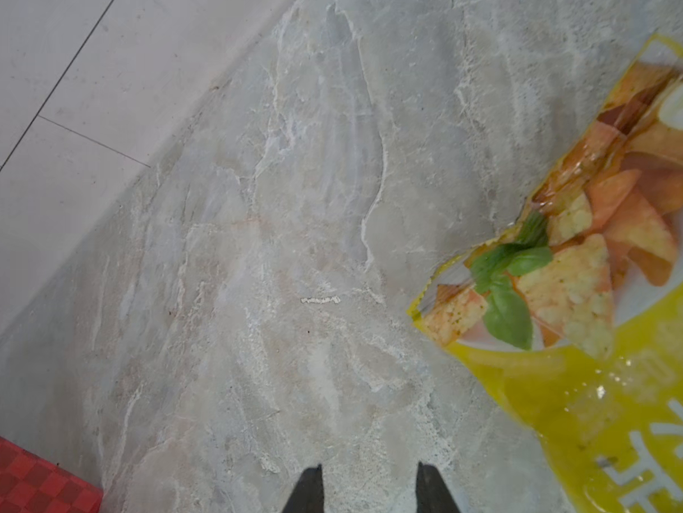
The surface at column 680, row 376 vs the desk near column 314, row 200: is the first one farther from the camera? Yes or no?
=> No
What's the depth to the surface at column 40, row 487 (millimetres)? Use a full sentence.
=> Looking through the camera, the surface at column 40, row 487 is about 271 millimetres away.
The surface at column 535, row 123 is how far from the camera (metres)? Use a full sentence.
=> The distance from the camera to the surface at column 535, row 123 is 0.167 metres.
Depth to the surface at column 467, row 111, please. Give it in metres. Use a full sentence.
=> In camera coordinates, the surface at column 467, row 111 has a depth of 0.187 metres.
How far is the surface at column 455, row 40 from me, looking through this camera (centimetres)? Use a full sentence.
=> Measured from the camera, the surface at column 455, row 40 is 19.9 centimetres away.
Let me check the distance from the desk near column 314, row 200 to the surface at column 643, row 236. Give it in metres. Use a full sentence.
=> The straight-line distance between the desk near column 314, row 200 and the surface at column 643, row 236 is 0.170 metres.
